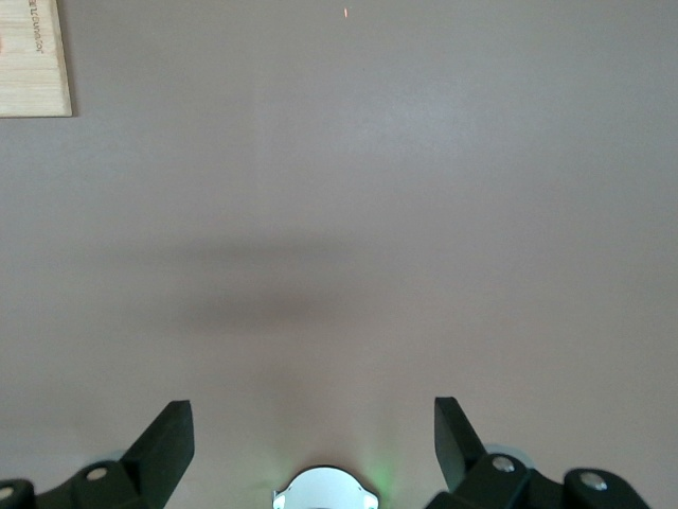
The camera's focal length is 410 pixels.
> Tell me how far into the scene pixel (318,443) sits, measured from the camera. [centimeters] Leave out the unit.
72.5
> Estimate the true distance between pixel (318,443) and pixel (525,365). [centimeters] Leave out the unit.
38.2
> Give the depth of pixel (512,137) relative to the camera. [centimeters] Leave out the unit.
60.6
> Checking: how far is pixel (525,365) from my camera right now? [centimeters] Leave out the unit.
68.0
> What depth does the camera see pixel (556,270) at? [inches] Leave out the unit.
25.4
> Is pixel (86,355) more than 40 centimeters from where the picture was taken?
Yes.
